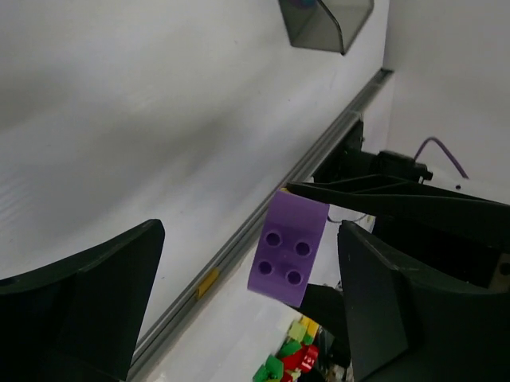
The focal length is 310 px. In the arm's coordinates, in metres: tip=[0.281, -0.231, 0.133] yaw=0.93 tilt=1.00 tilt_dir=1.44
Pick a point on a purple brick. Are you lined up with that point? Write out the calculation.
Purple brick: pixel (295, 223)
Where the gripper would land if lowered straight down: (104, 170)
Error right in the image ≈ 0.028 m
Error up in the image ≈ -0.006 m
Image right, in the arm's axes = (cos(yaw), sin(yaw)) = (cos(0.93), sin(0.93)) = (0.598, 0.802)
Image up, in the arm's axes = (-sin(yaw), cos(yaw)) = (-0.802, 0.598)
Move = error right · image right + error up · image up = 0.028 · (0.598, 0.802) + (-0.006) · (-0.802, 0.598) = (0.022, 0.019) m
New position = tip + move = (0.281, -0.231) + (0.022, 0.019) = (0.303, -0.212) m
Distance to move = √(0.022² + 0.019²) = 0.029 m
Lined up (within 0.02 m)? 0.029 ≥ 0.02, so no
